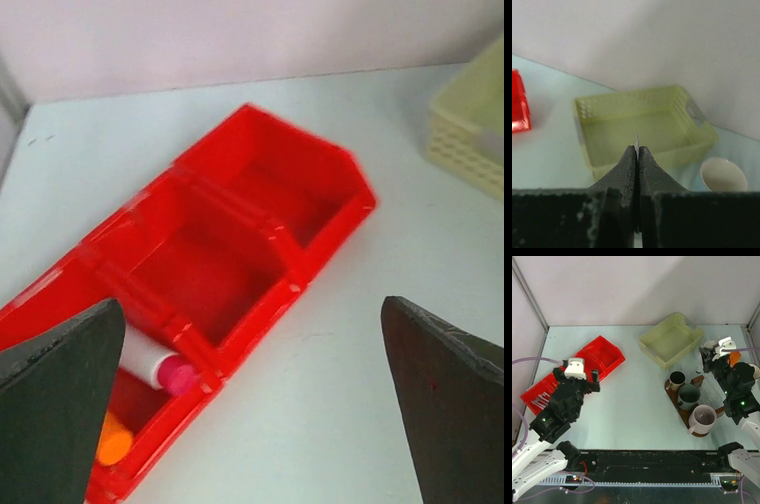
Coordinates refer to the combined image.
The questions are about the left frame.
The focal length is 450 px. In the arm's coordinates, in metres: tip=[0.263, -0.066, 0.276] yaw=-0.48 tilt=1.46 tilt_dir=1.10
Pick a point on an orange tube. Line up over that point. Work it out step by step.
Orange tube: pixel (113, 441)
Going straight down, the gripper lands at: (281, 458)
Offset right in the image: about -0.118 m
Offset up in the image: about 0.001 m
Image right, in the arm's axes = (cos(yaw), sin(yaw)) = (cos(-0.48), sin(-0.48)) = (0.887, -0.462)
Image up, in the arm's axes = (-sin(yaw), cos(yaw)) = (0.462, 0.887)
Move = offset right * image right + offset up * image up = -0.118 * (0.887, -0.462) + 0.001 * (0.462, 0.887) = (-0.104, 0.055) m
New position = tip + move = (0.263, -0.066) + (-0.104, 0.055) = (0.159, -0.011) m
Distance to move = sqrt((-0.104)^2 + 0.055^2) = 0.118 m
Already lined up (within 0.02 m)? 0.118 >= 0.02, so no
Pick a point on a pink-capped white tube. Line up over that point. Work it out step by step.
Pink-capped white tube: pixel (158, 366)
Going straight down, the gripper lands at: (281, 458)
Offset right in the image: about -0.092 m
Offset up in the image: about 0.058 m
Image right, in the arm's axes = (cos(yaw), sin(yaw)) = (cos(-0.48), sin(-0.48)) = (0.887, -0.462)
Image up, in the arm's axes = (-sin(yaw), cos(yaw)) = (0.462, 0.887)
Move = offset right * image right + offset up * image up = -0.092 * (0.887, -0.462) + 0.058 * (0.462, 0.887) = (-0.055, 0.094) m
New position = tip + move = (0.263, -0.066) + (-0.055, 0.094) = (0.208, 0.028) m
Distance to move = sqrt((-0.055)^2 + 0.094^2) = 0.109 m
Already lined up (within 0.02 m)? 0.109 >= 0.02, so no
